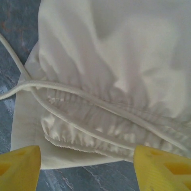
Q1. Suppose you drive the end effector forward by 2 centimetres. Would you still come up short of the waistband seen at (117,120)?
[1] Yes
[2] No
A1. [1]

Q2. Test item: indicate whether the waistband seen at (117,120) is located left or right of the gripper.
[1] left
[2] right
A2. [2]

